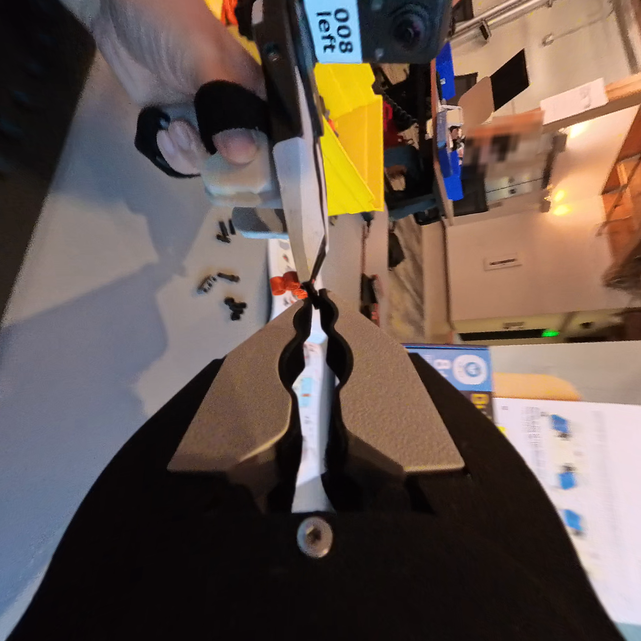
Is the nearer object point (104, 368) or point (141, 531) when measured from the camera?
point (141, 531)

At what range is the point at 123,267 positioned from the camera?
225 mm

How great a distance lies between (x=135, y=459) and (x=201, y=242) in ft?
0.845

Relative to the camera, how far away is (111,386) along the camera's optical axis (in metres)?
0.211

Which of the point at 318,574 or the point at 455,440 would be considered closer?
the point at 318,574

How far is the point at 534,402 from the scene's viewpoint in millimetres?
487

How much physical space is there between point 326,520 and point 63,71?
0.279 metres

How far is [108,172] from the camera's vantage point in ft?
0.727

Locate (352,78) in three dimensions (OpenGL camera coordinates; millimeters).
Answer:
(50, 376, -478)

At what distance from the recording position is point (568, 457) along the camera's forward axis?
1.508 ft

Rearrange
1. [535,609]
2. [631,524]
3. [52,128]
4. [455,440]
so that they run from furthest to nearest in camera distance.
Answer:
1. [631,524]
2. [52,128]
3. [455,440]
4. [535,609]

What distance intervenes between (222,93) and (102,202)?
0.138 meters

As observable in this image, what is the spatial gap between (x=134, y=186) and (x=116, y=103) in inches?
2.35

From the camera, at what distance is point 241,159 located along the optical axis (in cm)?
14.9

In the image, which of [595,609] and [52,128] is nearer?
[595,609]

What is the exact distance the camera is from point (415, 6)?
16.3 cm

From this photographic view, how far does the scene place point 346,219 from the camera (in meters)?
0.606

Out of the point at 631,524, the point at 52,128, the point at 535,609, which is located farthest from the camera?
the point at 631,524

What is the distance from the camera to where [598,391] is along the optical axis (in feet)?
11.879

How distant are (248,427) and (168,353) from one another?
0.209m

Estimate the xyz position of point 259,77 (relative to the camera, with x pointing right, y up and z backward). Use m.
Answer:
(-0.033, 0.132, -0.167)

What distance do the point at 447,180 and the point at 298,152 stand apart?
241.6 cm

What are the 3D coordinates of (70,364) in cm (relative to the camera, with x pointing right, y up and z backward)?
(-15.8, -2.8, -19.2)
